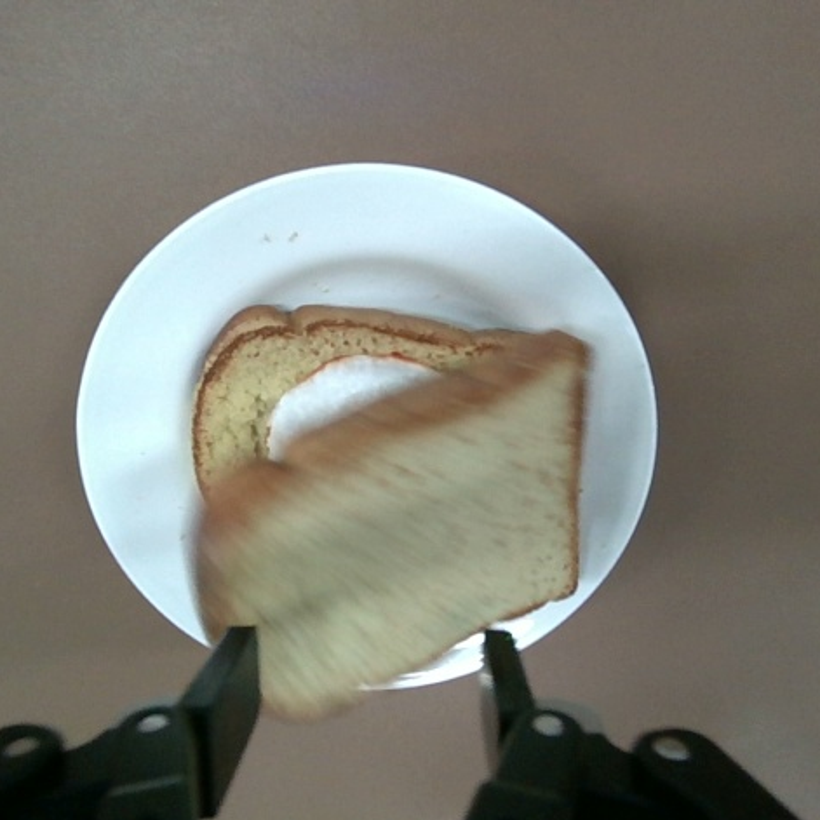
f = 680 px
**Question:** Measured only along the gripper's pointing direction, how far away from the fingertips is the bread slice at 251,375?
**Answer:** approx. 3.7 inches

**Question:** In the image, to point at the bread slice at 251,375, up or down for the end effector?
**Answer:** up

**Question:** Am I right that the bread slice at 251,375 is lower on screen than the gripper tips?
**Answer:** no

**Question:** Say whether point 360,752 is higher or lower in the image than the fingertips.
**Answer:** lower

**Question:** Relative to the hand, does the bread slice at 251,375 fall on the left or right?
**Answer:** left

